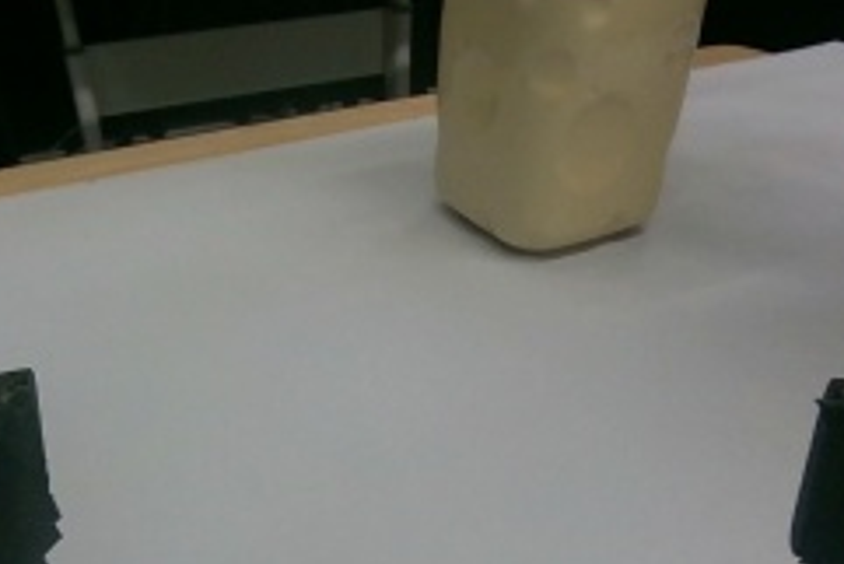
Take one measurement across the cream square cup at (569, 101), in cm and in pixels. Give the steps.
Physical size ≈ 10.0 cm
Edge pixels: (437, 98), (682, 105)
Size in pixels = √((682 - 437)² + (105 - 98)²) = 245 px
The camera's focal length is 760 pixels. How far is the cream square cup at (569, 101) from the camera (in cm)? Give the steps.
Distance = focal length × physical size / size in pixels = 760 × 10.0 / 245 = 31.0 cm
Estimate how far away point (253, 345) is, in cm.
28.0
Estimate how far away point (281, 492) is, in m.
0.220
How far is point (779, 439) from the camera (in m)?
0.234
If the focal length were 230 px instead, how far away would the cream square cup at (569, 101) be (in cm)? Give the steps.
Distance = focal length × physical size / size in pixels = 230 × 10.0 / 245 = 9.4 cm
